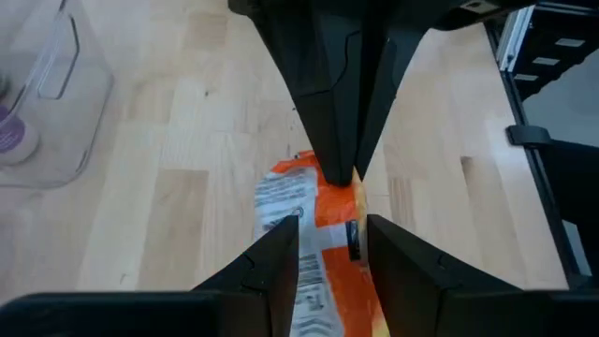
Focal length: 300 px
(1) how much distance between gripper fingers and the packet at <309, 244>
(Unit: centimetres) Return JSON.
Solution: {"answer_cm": 1.0}
